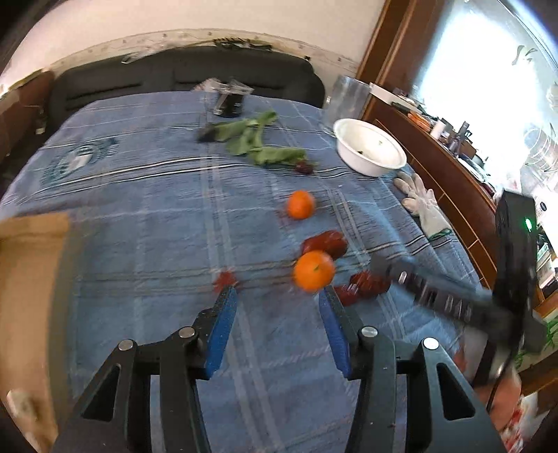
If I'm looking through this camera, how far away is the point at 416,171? 66.4 centimeters
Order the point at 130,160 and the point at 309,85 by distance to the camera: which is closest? The point at 130,160
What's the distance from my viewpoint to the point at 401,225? 28.7 centimeters
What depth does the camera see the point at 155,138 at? 27.9 centimeters
